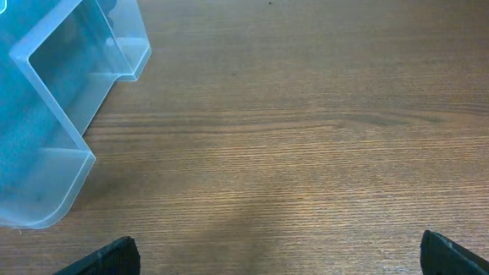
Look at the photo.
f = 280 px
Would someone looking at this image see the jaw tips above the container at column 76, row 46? No.
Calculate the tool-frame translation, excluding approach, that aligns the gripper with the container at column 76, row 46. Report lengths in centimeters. Move 17.8 centimeters left and 5.5 centimeters up.
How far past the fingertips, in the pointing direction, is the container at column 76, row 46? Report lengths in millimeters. Looks like 195 millimeters.
